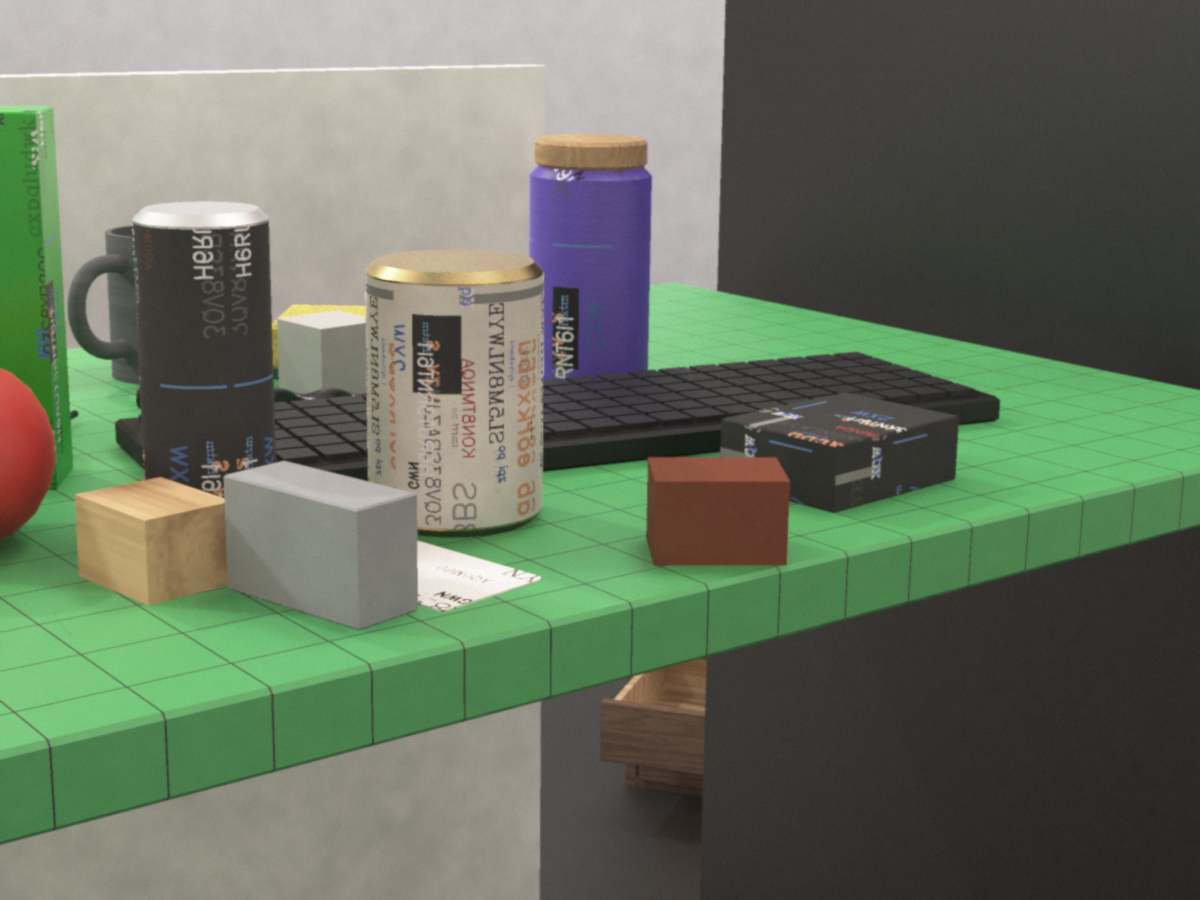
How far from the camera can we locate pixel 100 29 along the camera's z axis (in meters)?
4.012

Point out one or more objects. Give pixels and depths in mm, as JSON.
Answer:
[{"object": "box", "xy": [322, 543], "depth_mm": 671}, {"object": "jar", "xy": [592, 251], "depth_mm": 1029}]

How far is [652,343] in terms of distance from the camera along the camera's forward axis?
1.203 m

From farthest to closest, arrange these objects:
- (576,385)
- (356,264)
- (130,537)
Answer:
(356,264) > (576,385) > (130,537)

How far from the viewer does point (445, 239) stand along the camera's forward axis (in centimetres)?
153.4

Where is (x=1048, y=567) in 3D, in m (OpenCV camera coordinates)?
(0.299, 0.078, 1.261)

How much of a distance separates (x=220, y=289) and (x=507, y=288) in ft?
0.371

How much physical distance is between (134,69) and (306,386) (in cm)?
318.5

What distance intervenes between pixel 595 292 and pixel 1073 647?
17.37 inches

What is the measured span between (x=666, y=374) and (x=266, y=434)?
314 mm

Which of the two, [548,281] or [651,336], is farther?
[651,336]

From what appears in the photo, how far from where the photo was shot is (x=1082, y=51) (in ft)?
3.879

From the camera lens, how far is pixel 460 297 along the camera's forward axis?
753 millimetres

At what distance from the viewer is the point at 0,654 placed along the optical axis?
64.0 cm

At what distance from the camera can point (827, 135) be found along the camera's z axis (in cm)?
137.0

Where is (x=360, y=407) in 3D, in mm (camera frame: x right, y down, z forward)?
(-118, -21, 937)

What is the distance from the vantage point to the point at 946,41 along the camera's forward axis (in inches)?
49.95
